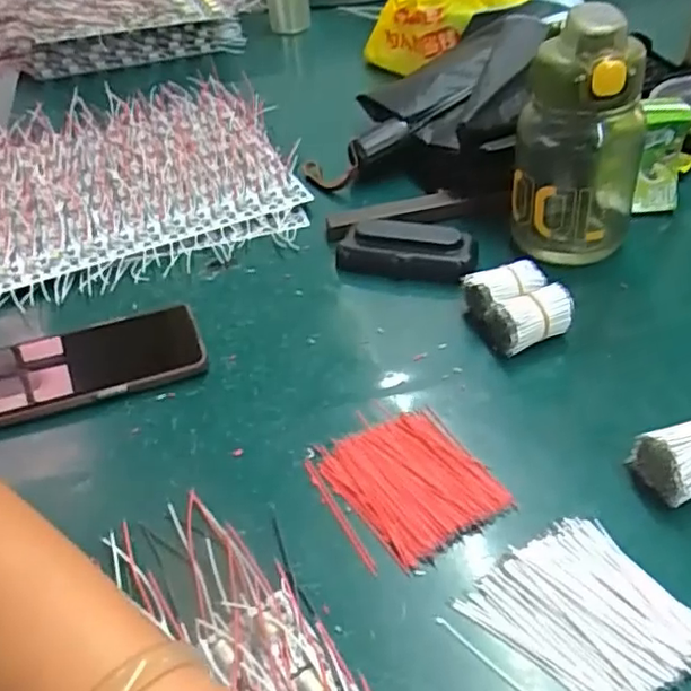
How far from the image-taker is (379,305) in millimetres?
518

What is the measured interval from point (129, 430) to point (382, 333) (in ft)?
0.588

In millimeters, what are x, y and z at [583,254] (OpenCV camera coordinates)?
(180, -69, 531)

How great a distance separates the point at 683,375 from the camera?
443 mm

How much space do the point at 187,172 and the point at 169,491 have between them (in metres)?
0.354

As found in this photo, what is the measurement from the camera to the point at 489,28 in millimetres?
668

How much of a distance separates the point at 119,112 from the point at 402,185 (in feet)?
1.153

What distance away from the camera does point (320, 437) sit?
16.52 inches

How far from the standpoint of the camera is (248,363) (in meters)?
0.478

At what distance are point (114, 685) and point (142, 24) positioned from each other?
2.750ft

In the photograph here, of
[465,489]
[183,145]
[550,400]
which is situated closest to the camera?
[465,489]

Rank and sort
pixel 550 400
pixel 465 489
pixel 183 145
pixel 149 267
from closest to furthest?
pixel 465 489 < pixel 550 400 < pixel 149 267 < pixel 183 145

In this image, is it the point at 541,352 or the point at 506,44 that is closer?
the point at 541,352

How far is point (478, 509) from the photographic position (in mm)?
372

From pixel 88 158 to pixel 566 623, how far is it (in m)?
0.587

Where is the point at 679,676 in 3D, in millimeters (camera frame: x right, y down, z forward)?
(142, 141, 298)

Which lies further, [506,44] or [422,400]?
[506,44]

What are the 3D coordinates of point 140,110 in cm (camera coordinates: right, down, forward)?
(-22.3, -25.6, 76.4)

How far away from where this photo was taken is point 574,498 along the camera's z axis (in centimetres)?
37.6

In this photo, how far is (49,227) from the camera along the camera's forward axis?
0.595m

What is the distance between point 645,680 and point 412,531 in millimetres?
123

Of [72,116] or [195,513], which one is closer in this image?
[195,513]

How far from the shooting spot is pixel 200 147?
693 mm
